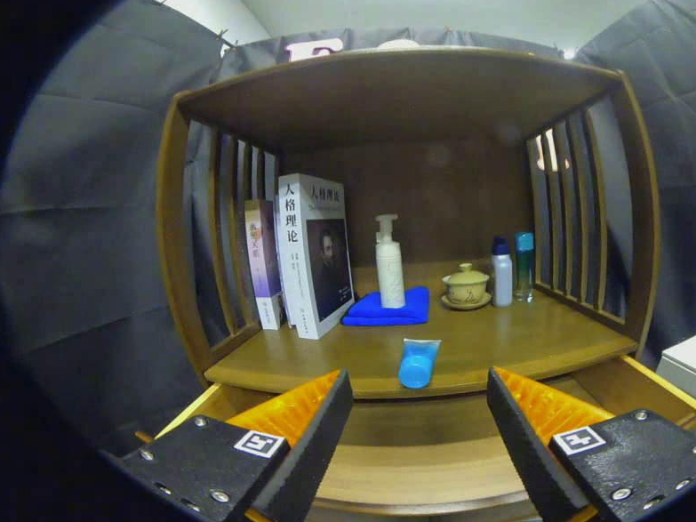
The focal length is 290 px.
Q: Depth-wise, which is further back, the small blue tube seen at 418,363 or the spot seen at 515,346?
A: the spot seen at 515,346
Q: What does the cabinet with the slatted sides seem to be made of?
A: Brown wood
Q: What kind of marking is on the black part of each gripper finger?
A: Each one has a square black-and-white tag that looks like a printed code.
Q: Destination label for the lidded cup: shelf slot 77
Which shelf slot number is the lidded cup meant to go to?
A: Slot 77
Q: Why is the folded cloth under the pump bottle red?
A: It isn't red; it's bright blue.
